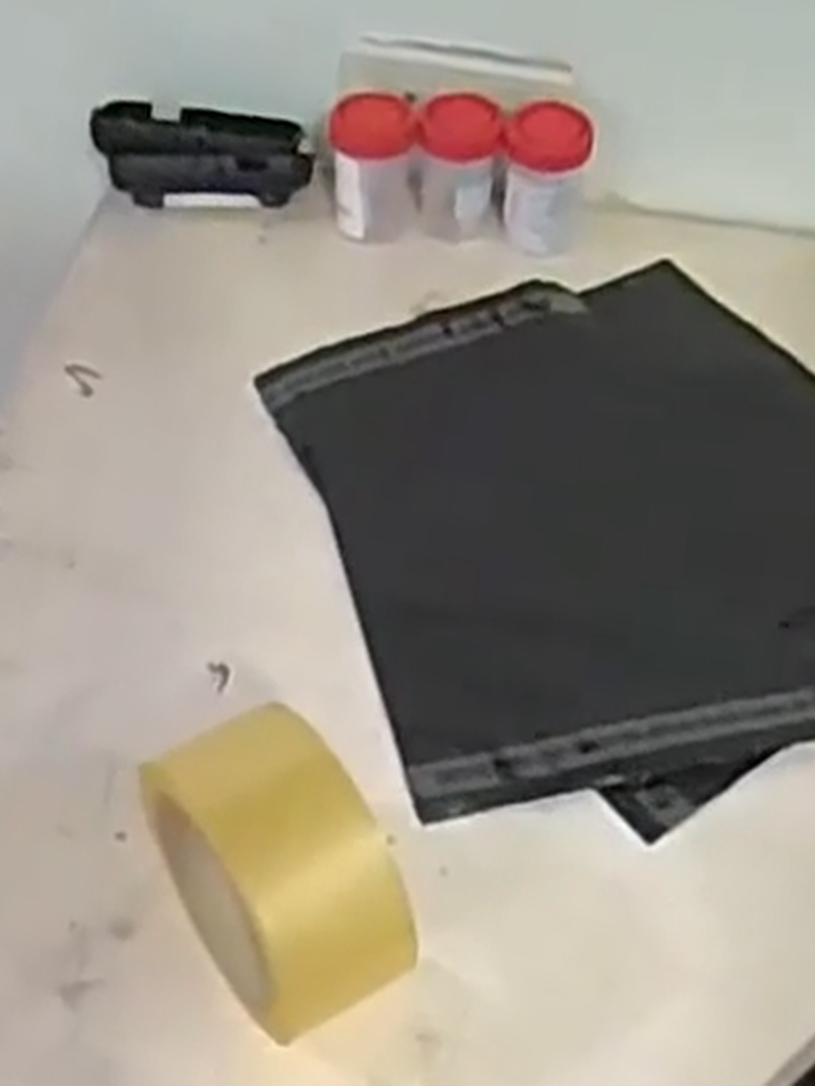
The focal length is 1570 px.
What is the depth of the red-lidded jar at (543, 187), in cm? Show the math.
Endpoints: (549, 99), (548, 255)
True span ≈ 8.0 cm
Span in the image = sqrt((549 - 548)^2 + (255 - 99)^2) = 156 px
Distance = focal length * true span / span in the image = 1570 * 8.0 / 156 = 80.5 cm
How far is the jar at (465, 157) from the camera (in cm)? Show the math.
Endpoints: (459, 91), (459, 240)
True span ≈ 7.7 cm
Span in the image = 240 - 91 = 149 px
Distance = focal length * true span / span in the image = 1570 * 7.7 / 149 = 81.1 cm
